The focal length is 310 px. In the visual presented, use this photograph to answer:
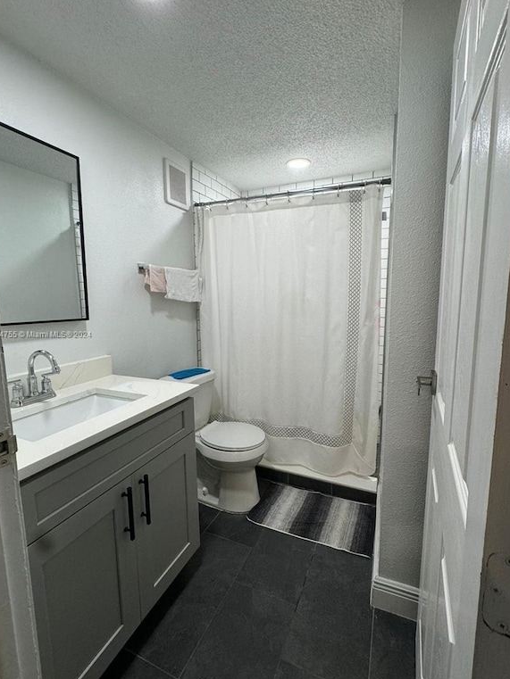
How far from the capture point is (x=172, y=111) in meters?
1.64

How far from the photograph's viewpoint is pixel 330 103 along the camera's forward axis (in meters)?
1.55

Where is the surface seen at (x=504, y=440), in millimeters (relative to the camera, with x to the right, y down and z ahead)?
(232, 94, 285)

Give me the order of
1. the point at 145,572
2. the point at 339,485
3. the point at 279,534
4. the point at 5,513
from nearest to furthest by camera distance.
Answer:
the point at 5,513 → the point at 145,572 → the point at 279,534 → the point at 339,485

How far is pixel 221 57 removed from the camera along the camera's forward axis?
127 cm

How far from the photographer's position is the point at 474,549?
345mm

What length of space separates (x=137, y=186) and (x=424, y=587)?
2.19 m

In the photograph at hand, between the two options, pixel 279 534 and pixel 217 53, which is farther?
pixel 279 534

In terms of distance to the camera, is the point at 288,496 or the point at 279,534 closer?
the point at 279,534

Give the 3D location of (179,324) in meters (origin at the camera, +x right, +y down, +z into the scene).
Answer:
(-0.53, -0.11, 2.21)

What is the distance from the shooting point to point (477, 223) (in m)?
0.45

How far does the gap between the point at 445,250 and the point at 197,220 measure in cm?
176

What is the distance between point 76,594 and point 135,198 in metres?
1.79

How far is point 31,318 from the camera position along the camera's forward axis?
134 centimetres

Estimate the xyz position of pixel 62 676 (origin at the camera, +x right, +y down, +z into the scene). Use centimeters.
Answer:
(-54, 95, 89)

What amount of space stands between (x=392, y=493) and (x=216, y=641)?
868mm

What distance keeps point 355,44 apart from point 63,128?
1.30 m

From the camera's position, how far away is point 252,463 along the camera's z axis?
5.98 feet

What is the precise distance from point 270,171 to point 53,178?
5.07ft

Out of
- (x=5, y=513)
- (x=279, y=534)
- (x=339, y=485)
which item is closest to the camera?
(x=5, y=513)

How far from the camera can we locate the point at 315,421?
6.87 feet

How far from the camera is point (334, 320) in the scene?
6.49 ft

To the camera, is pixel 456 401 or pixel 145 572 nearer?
pixel 456 401
